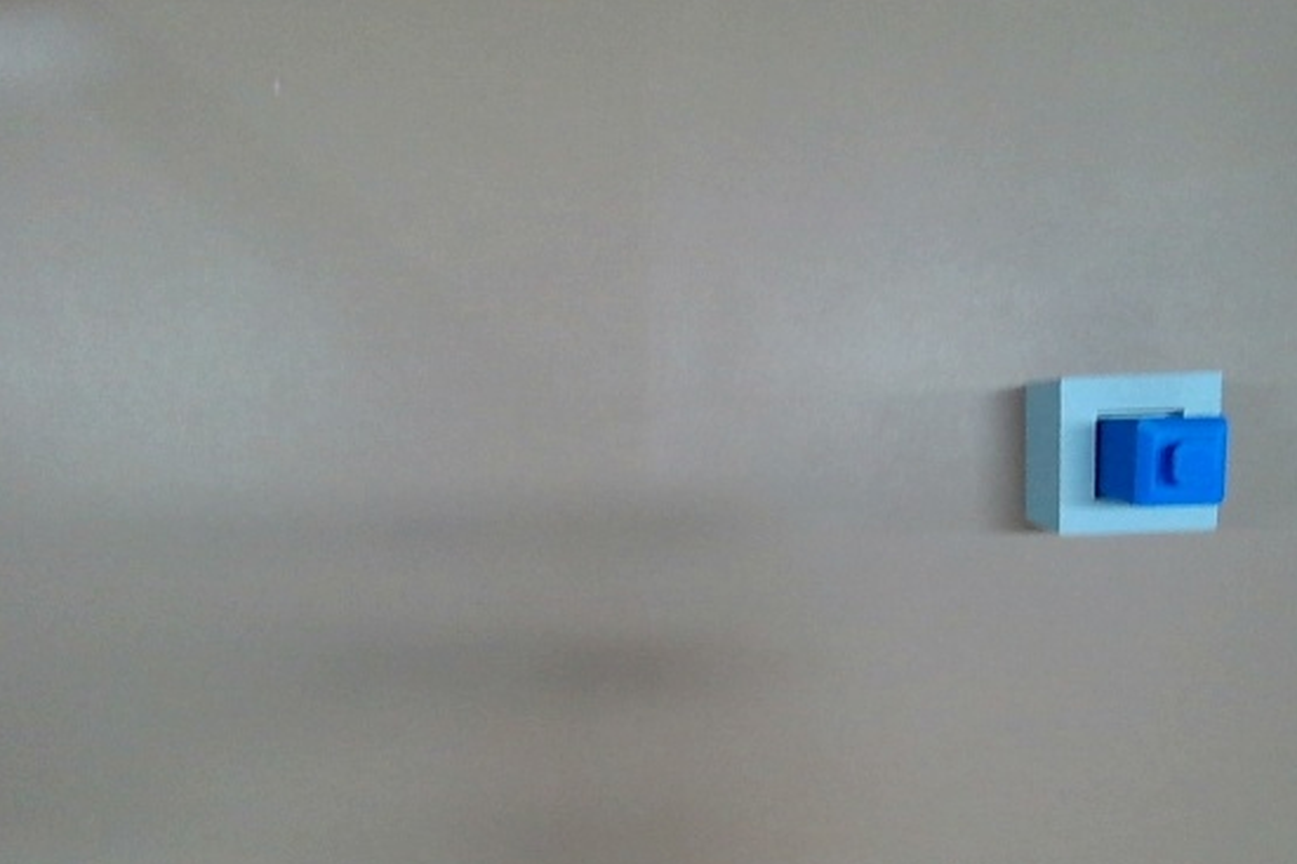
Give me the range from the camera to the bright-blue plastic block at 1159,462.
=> approximately 46.7 centimetres
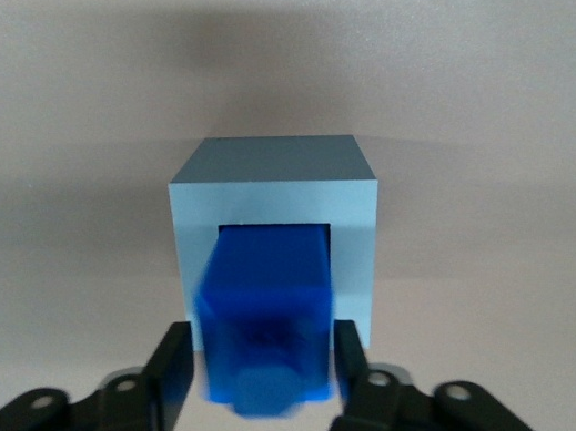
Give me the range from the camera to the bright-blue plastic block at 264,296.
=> approximately 13.9 centimetres
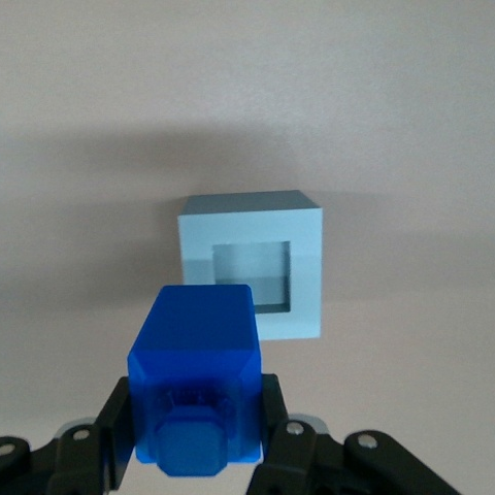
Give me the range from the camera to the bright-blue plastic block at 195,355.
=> approximately 13.7 centimetres
